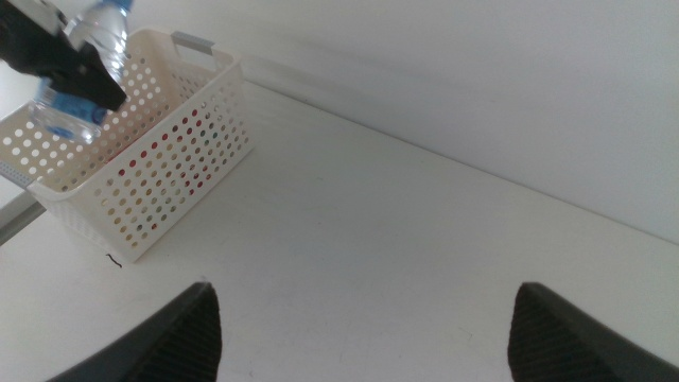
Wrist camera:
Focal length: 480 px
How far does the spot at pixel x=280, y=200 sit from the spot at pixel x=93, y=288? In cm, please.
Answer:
Around 23.8 centimetres, point to point.
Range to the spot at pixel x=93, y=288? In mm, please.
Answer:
Maybe 556 millimetres.
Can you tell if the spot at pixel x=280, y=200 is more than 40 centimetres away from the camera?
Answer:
yes
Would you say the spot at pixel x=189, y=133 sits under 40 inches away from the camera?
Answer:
yes
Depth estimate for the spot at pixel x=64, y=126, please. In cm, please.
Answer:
Somewhere near 47.8 centimetres.
